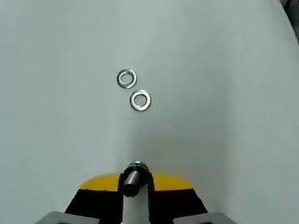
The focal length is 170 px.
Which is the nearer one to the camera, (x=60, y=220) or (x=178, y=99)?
(x=60, y=220)

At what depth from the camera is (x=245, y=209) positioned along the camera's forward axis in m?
0.135

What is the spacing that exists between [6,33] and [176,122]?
0.294m

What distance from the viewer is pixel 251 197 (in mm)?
137

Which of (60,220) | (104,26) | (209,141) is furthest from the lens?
(104,26)

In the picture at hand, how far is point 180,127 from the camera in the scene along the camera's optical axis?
0.153 meters

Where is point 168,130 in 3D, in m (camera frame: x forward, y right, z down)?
(0.153, 0.017, 0.016)

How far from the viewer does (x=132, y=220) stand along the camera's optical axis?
14.2 centimetres

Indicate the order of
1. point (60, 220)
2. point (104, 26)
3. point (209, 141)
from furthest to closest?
point (104, 26) > point (209, 141) > point (60, 220)

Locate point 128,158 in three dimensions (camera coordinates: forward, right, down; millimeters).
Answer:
(151, -18, 43)

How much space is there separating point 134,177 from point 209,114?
0.086 meters

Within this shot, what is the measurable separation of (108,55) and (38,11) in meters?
0.160

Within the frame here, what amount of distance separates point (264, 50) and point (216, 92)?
0.086 meters

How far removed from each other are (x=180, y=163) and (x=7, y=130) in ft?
0.675

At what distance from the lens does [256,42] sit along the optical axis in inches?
6.28

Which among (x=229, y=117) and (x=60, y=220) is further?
(x=229, y=117)

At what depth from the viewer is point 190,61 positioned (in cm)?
16.1

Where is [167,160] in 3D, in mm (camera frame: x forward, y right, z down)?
(149, 17, 43)

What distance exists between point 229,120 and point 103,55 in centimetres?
14.1

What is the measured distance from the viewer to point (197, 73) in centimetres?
15.9

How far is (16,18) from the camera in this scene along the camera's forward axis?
193mm

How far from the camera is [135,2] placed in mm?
177

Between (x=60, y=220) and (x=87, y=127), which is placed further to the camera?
(x=87, y=127)
